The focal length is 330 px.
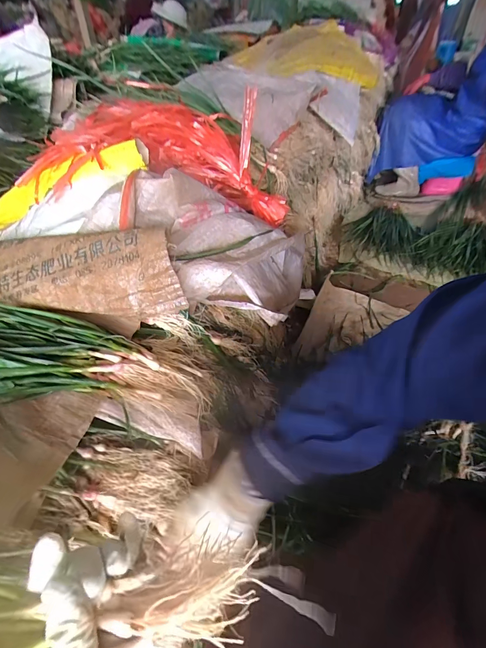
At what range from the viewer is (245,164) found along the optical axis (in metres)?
0.658

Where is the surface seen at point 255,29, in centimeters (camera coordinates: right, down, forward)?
(5.1, -122.2, 137.1)

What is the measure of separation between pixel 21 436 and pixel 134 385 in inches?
5.84

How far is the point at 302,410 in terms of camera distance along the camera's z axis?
359 mm

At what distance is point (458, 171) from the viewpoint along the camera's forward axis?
192.4 centimetres

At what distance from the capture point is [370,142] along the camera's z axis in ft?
5.719

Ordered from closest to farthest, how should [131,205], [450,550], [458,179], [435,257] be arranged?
1. [450,550]
2. [131,205]
3. [435,257]
4. [458,179]

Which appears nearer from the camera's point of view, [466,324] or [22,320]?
[466,324]

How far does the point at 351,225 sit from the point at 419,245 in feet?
1.035

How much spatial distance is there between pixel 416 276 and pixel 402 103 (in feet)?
3.963

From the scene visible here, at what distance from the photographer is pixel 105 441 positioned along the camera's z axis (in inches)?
17.66

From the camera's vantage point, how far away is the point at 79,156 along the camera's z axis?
24.41 inches

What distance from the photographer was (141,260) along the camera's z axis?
1.468 ft

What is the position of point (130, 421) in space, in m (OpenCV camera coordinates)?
(-0.156, 0.136, 0.460)

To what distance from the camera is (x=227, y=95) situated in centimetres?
78.5

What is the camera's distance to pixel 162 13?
1.517 meters

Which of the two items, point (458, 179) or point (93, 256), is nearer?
point (93, 256)

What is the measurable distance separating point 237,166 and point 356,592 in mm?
686

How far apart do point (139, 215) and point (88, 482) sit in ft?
1.333

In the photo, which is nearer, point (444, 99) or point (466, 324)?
point (466, 324)

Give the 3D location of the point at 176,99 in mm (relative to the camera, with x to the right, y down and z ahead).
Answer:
(-144, -489, 718)

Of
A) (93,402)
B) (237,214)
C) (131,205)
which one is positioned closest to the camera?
(93,402)
